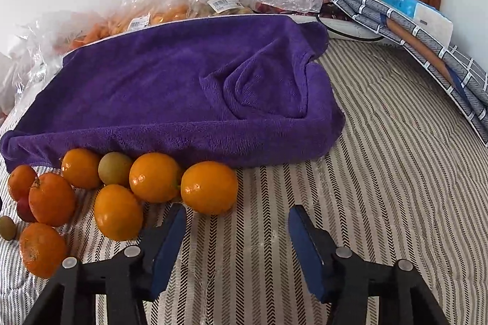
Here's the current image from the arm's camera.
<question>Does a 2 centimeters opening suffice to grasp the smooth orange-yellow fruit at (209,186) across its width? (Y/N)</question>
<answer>N</answer>
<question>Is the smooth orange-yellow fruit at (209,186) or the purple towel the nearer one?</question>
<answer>the smooth orange-yellow fruit</answer>
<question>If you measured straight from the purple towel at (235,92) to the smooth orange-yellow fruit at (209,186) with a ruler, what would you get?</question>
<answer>9.6 centimeters</answer>
